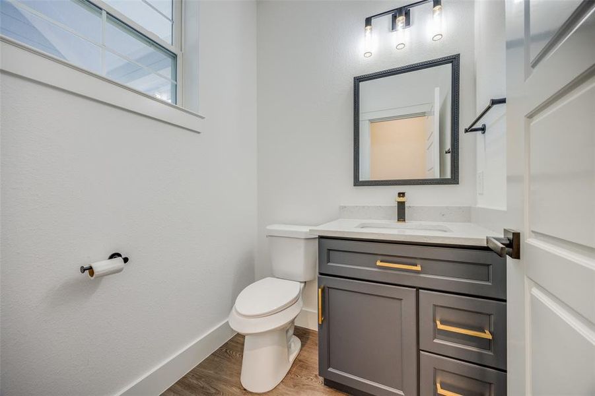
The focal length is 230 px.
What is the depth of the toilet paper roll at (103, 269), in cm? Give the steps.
Edges: (85, 272), (125, 263)
True size ~ 16.7 cm
Size in pixels = sqrt((125 - 85)**2 + (272 - 263)**2) = 41 px
Distance from the camera = focal length * true size / size in pixels = 230 * 16.7 / 41 = 93.7 cm
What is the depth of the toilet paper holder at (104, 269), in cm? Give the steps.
Edges: (82, 273), (123, 256)
True size ~ 20.1 cm
Size in pixels = sqrt((123 - 82)**2 + (273 - 256)**2) = 44 px
Distance from the camera = focal length * true size / size in pixels = 230 * 20.1 / 44 = 105.1 cm
